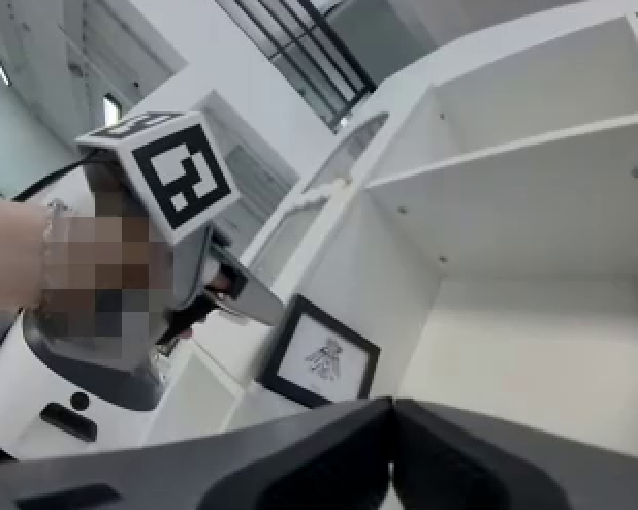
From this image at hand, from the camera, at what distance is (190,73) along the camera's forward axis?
166.1cm

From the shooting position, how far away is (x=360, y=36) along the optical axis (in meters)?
3.425

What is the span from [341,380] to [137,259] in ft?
0.944

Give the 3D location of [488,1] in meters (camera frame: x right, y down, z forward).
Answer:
(1.678, -2.799, 2.431)

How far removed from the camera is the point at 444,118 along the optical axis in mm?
587

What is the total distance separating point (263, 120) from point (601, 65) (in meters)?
1.843

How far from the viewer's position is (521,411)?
0.311m

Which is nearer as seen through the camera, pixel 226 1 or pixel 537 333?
pixel 537 333

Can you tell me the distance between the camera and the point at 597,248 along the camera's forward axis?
283 mm

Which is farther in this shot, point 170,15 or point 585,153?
point 170,15

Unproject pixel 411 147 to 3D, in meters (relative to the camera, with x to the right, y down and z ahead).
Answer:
(0.161, -0.194, 0.519)

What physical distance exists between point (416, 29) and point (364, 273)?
12.882ft

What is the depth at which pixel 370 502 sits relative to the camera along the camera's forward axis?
93 millimetres

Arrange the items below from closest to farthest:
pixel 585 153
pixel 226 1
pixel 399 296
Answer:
pixel 585 153
pixel 399 296
pixel 226 1

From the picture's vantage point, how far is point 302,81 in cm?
249.9

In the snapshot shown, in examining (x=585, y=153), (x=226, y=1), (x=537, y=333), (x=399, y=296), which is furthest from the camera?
(x=226, y=1)

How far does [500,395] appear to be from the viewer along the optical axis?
1.135 feet

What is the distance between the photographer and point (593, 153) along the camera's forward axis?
20.6 centimetres

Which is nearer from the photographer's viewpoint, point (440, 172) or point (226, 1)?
point (440, 172)

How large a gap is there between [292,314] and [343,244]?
0.411ft

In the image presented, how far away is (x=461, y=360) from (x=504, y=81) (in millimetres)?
506

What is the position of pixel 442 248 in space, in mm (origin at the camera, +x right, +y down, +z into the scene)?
(200, -9, 477)

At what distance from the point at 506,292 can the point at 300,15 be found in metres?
3.021
